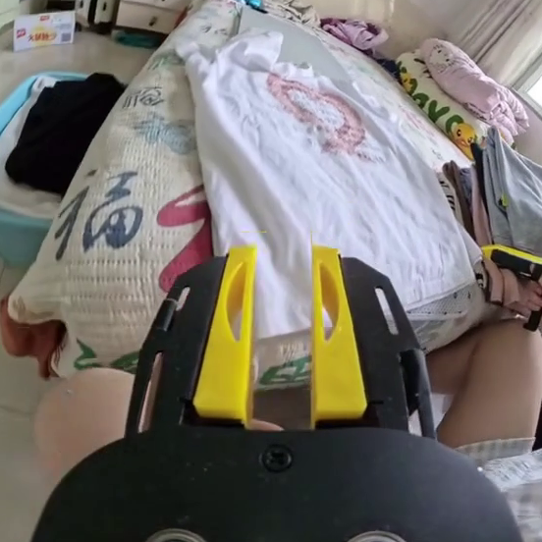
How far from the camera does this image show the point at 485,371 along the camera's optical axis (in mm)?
393

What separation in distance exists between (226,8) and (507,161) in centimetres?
124.1

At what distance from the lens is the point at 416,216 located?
1.380ft

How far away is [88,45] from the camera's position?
3.497ft

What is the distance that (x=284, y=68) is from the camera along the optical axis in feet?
1.63

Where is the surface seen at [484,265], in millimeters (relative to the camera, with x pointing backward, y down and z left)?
(-436, -1, -411)

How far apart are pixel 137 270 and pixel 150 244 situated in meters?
0.03

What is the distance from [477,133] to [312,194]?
54.57 inches

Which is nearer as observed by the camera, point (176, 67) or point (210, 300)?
point (210, 300)

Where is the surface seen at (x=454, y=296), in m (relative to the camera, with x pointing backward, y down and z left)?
(-0.394, 0.047, -0.299)

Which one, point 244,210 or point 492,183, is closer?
point 244,210

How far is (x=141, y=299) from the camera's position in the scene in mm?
212

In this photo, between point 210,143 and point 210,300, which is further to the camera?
point 210,143

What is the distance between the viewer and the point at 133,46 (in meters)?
1.22

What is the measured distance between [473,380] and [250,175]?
51.4cm

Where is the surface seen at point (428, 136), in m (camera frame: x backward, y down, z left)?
(-0.901, -0.521, -0.627)

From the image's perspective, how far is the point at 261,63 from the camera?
449 millimetres

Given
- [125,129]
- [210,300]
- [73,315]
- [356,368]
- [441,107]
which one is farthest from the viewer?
[441,107]

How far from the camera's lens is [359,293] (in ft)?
0.31

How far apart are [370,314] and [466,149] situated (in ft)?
5.24

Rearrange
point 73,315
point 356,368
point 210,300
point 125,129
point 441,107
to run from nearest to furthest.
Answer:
point 356,368 → point 210,300 → point 73,315 → point 125,129 → point 441,107

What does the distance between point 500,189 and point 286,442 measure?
2.288 feet

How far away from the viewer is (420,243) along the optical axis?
1.260 ft
